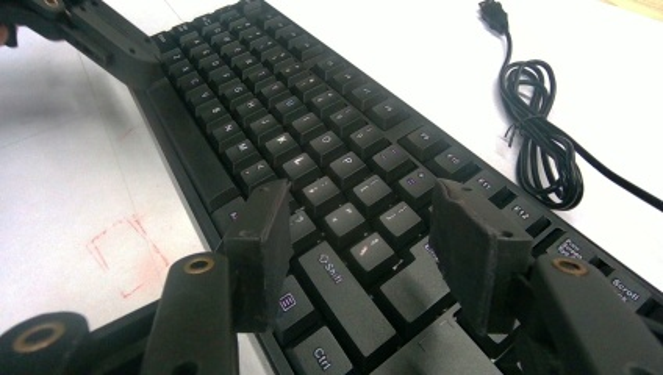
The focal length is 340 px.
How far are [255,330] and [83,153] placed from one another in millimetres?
204

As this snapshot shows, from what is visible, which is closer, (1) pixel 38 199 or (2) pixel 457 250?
(2) pixel 457 250

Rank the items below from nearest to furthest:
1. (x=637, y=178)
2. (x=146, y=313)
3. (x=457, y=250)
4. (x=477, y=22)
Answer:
(x=146, y=313) → (x=457, y=250) → (x=637, y=178) → (x=477, y=22)

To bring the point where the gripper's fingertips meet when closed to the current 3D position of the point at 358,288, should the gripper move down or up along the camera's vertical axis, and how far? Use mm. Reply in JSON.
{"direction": "down", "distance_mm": 32}

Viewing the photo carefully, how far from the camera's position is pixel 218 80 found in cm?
21.8

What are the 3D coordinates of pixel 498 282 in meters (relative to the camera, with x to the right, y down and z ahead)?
(0.035, 0.020, 0.071)

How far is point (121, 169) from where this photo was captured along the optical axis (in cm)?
20.3

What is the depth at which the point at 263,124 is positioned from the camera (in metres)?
0.187

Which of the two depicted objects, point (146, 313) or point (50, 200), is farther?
point (50, 200)

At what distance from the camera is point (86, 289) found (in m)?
0.157

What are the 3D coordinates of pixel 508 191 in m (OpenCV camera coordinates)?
(0.078, 0.002, 0.149)

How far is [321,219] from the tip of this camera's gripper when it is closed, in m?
0.041

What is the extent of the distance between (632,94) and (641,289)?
15.9 cm

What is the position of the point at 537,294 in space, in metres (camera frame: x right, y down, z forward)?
(0.039, 0.020, 0.064)

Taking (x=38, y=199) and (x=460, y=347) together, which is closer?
(x=460, y=347)

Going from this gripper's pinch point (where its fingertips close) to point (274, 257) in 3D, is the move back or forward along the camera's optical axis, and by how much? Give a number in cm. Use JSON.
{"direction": "back", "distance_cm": 3.3}

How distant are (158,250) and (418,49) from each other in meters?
0.225

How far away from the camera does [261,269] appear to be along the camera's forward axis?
72mm

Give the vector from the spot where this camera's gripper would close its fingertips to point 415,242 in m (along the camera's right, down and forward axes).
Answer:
(0.025, 0.016, 0.026)

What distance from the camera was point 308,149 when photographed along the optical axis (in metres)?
0.177

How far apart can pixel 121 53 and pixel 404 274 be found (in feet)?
0.574

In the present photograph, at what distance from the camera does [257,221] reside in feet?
0.255

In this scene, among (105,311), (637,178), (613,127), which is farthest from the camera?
(613,127)

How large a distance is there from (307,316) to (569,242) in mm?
104

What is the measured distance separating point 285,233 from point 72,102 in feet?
0.820

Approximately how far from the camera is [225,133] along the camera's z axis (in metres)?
0.187

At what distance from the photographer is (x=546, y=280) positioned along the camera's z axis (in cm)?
6.2
